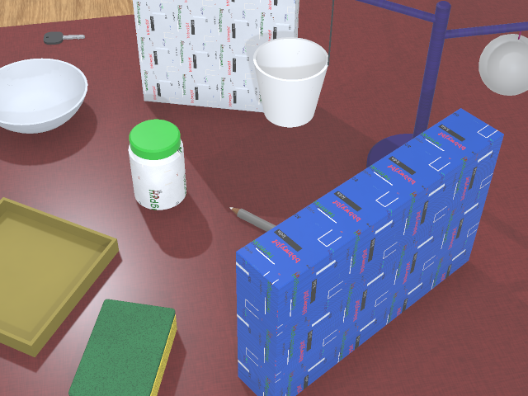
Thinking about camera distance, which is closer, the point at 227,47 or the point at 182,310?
the point at 182,310

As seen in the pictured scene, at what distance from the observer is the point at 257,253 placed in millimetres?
680

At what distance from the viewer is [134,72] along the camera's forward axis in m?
1.17

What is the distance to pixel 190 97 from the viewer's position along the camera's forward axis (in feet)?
3.63

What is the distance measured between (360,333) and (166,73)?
1.492 ft

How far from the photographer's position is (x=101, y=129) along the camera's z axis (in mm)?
1078

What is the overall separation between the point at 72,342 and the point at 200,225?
20.5cm

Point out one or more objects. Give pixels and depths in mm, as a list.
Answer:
- cup (289,65): 984 mm
- bowl (40,94): 1120 mm

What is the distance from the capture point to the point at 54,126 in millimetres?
1044

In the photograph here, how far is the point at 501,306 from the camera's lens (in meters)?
0.88

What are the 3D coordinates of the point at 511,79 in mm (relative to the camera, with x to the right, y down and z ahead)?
(263, -126, 881)

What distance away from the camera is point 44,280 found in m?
0.89

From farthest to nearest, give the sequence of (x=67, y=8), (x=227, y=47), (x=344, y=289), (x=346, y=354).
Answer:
(x=67, y=8)
(x=227, y=47)
(x=346, y=354)
(x=344, y=289)

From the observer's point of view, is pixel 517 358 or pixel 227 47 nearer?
pixel 517 358

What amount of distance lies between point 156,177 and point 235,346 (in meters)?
0.22

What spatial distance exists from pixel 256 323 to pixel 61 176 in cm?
40.5

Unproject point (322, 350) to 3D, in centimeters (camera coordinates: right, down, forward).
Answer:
(5.6, 14.4, 78.2)

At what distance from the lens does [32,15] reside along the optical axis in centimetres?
251.3
